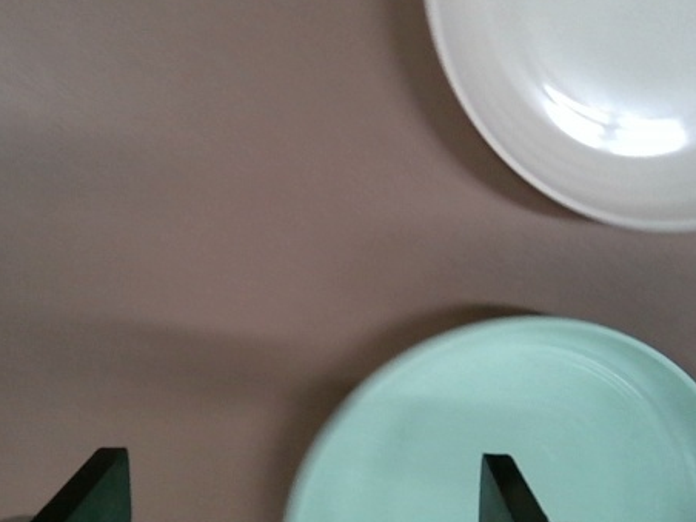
Tell me the distance between the camera and the point at (x=456, y=431).
[A] 19.6in [B] 75.4in [C] 10.0in [D] 38.5in
C
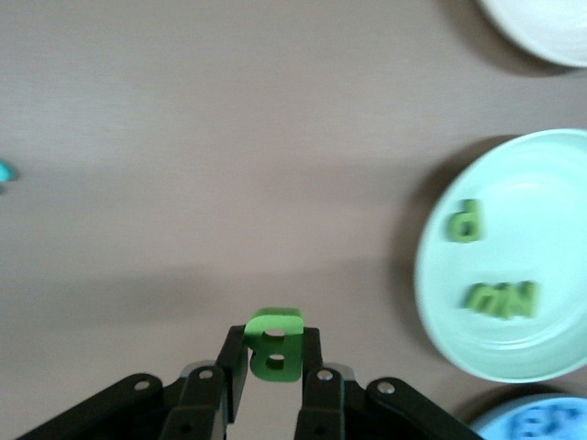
Tell me the distance between the camera and the point at (x=283, y=250).
[A] 10.5in [B] 6.3in
A
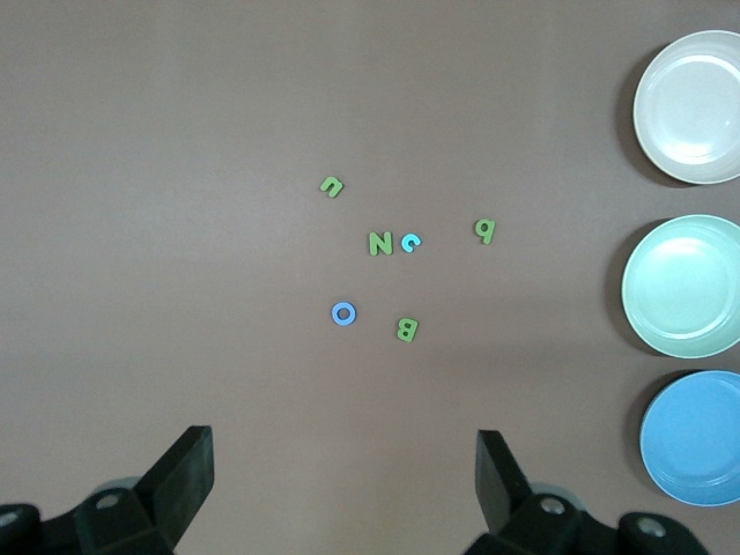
Tell me the distance between the camera and the point at (x=495, y=441).
[A] 2.0in [B] 5.4in [C] 3.3in [D] 9.0in
B
